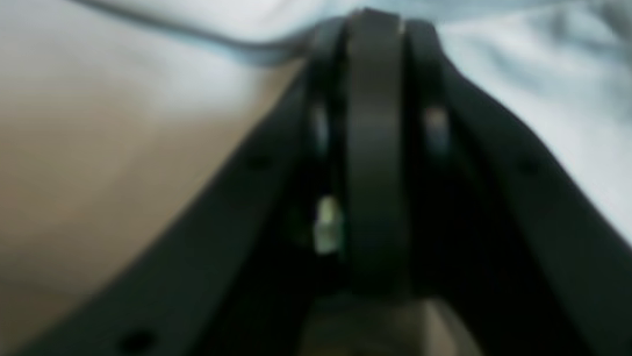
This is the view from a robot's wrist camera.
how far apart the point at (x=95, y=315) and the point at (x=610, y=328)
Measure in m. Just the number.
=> 0.049
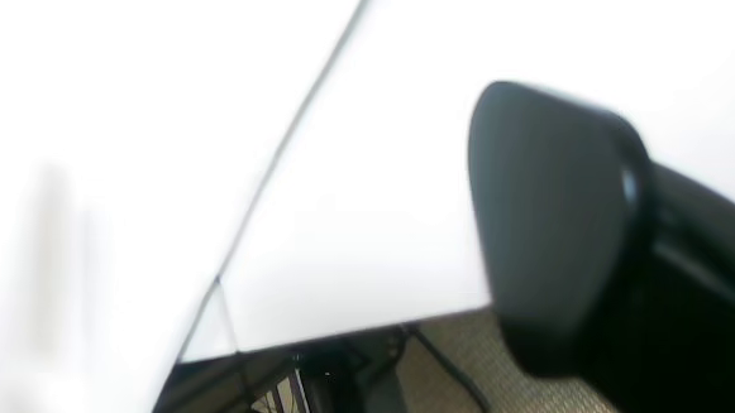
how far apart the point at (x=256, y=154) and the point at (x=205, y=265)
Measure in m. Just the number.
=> 0.026
